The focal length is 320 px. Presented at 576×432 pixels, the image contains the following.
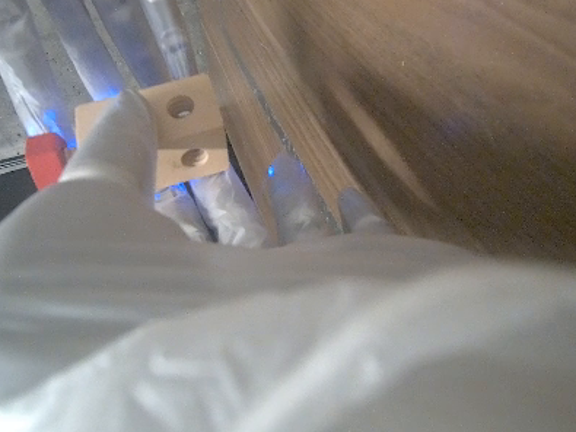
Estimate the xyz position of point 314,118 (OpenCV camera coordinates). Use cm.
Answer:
(2.0, -7.4, 27.7)

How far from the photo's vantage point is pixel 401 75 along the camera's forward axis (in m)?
0.17

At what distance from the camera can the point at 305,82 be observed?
274 mm

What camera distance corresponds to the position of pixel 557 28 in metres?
0.10

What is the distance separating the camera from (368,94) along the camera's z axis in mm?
198

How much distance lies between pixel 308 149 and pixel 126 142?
229 mm

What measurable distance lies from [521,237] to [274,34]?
26.1 cm

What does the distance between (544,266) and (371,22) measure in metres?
0.13

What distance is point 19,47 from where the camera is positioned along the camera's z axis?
12.8 centimetres

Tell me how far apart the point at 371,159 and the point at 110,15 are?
0.547 feet

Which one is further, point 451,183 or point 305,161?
point 305,161

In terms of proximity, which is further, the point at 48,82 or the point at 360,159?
the point at 360,159

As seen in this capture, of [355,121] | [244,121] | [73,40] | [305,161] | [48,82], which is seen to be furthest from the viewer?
[244,121]

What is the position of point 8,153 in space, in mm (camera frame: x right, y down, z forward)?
(-686, -140, 716)

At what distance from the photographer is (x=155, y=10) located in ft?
0.54

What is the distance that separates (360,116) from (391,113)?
0.099 ft

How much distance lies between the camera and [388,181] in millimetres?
201

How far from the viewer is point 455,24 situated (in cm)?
13.4

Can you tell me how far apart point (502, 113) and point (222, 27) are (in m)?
0.49

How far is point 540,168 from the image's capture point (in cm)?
11.9

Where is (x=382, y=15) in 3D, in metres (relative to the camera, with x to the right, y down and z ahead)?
(0.046, -0.091, 0.170)

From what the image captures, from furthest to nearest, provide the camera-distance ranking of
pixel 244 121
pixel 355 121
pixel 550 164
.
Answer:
pixel 244 121
pixel 355 121
pixel 550 164

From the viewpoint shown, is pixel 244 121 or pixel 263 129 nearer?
pixel 263 129
